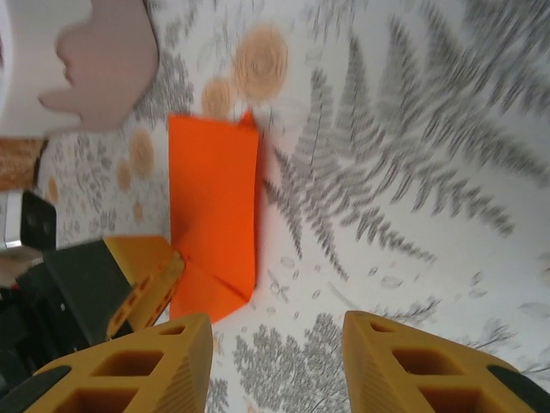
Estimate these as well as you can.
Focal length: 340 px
The point at (203, 138): more than 300 mm from the lens or not?
A. Yes B. No
Answer:
B.
the depth at the point at (265, 348)?
A. 213 mm B. 129 mm C. 78 mm D. 48 mm
Answer:
A.
Let me check the distance from the point at (265, 348) to the point at (203, 138).
A. 17 mm B. 140 mm C. 70 mm D. 35 mm
Answer:
B.
Of the point at (191, 109) and the point at (432, 124), which lies nearer to the camera?
A. the point at (432, 124) B. the point at (191, 109)
Answer:
A.
Does the gap between the lens and the point at (248, 227) exceed 100 mm?
A. Yes B. No
Answer:
A.
Any idea how far the point at (432, 124) is from the point at (223, 24)?
A. 304 mm B. 135 mm C. 458 mm D. 202 mm
Answer:
B.
